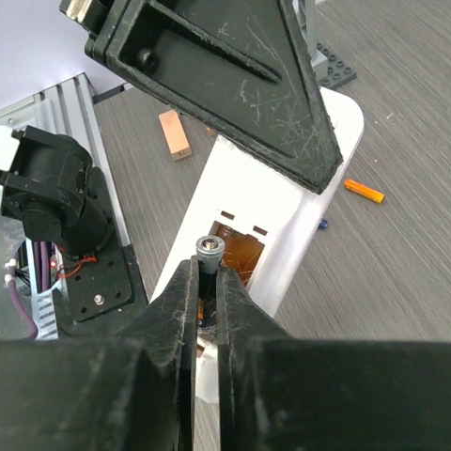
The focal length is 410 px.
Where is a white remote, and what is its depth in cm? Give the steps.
Location: (300, 222)
Endpoints: (202, 174), (317, 228)
Size in the image = √((317 - 202)² + (228 - 174)²) = 127 px
True size ≈ 4.7 cm
Depth = focal length × true size / size in the image = 410 × 4.7 / 127 = 15.2 cm
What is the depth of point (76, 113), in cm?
60.6
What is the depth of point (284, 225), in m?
0.145
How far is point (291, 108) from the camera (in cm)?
13.1
